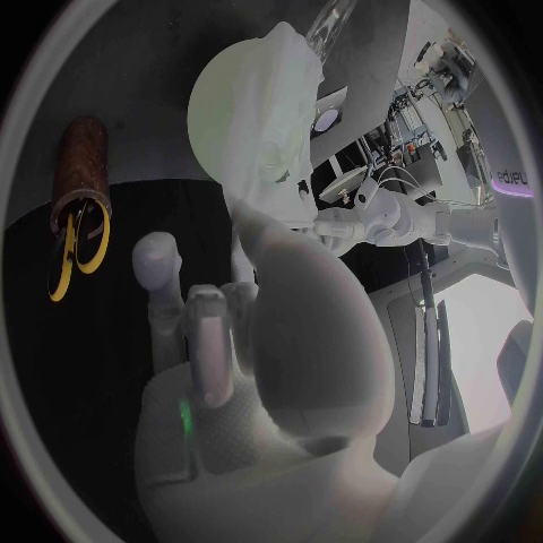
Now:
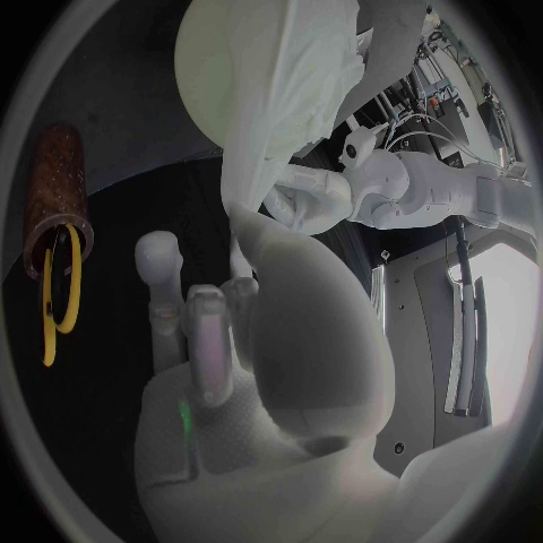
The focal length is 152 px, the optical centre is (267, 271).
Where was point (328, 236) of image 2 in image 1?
hidden
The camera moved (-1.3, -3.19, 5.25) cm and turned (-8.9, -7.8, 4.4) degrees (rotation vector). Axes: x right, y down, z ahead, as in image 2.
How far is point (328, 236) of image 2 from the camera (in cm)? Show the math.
In image 1: hidden, so can't triangulate
Depth by eye ≈ 134.9 cm
